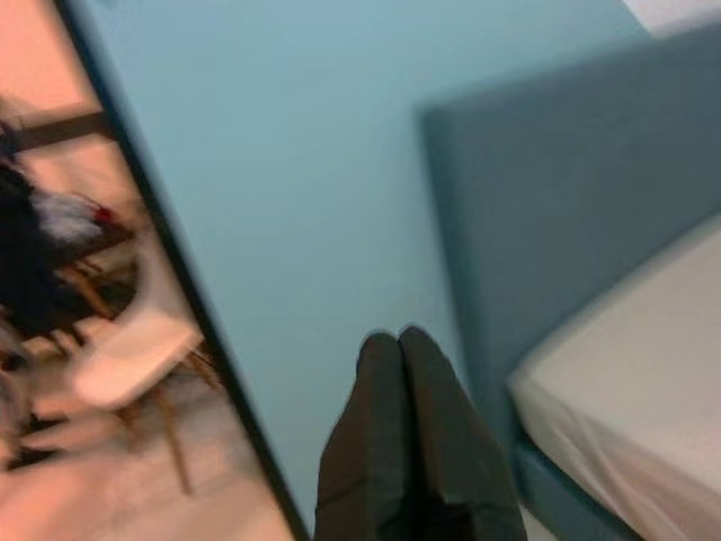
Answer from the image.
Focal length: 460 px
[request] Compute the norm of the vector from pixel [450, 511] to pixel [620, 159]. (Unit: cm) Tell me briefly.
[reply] Straight-line distance, pixel [450, 511] to pixel [620, 159]: 98.6 centimeters.
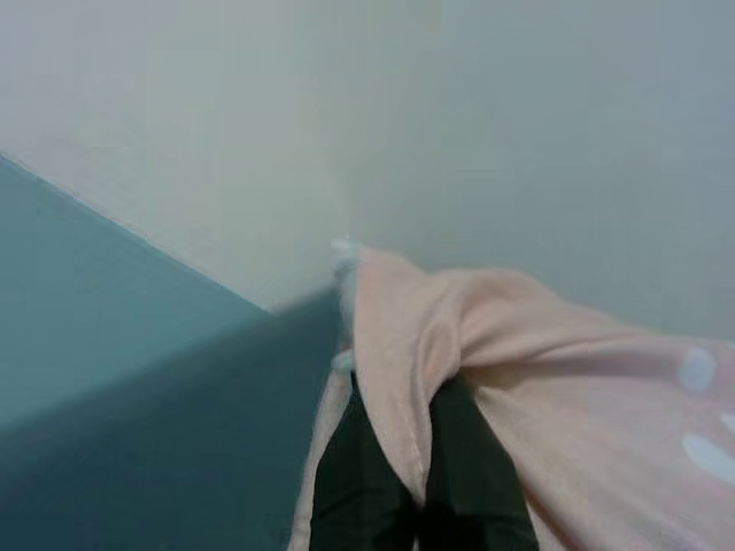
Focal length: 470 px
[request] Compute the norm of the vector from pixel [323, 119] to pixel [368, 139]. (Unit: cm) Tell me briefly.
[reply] Straight-line distance, pixel [323, 119] to pixel [368, 139]: 9.0 centimeters.
